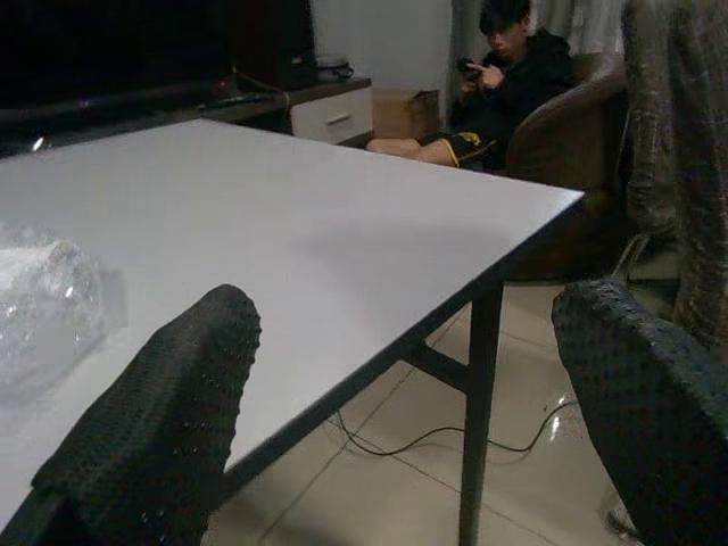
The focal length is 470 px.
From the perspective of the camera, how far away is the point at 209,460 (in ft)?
0.245

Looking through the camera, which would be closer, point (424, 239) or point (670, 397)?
point (670, 397)

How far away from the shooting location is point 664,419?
6.6 cm

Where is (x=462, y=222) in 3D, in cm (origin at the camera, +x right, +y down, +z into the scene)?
(8.6, -4.5, 41.3)

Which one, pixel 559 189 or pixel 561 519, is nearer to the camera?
pixel 559 189

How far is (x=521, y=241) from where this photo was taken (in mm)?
375

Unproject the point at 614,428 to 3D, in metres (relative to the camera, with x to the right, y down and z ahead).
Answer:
(0.043, 0.027, 0.079)

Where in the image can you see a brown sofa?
(569, 126)

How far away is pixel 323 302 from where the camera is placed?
31.8 centimetres

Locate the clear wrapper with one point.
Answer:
(47,303)

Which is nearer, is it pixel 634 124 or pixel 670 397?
pixel 670 397

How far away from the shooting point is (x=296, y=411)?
0.233m

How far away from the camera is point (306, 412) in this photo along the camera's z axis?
234 mm

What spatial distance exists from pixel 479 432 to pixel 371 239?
339 millimetres

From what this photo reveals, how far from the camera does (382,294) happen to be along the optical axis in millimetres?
322

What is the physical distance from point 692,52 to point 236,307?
67.5 cm

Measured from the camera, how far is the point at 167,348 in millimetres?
72

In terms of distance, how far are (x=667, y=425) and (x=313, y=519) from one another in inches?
38.40

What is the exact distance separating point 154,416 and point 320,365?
204mm
